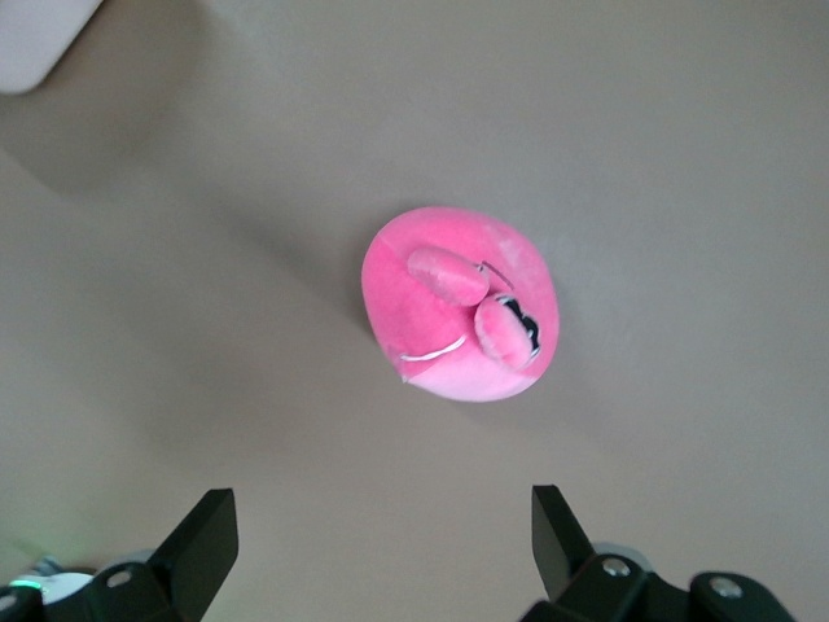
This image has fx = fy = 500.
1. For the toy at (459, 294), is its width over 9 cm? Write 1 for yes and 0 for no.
1
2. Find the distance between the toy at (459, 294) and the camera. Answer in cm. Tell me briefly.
Close to 35.2 cm.
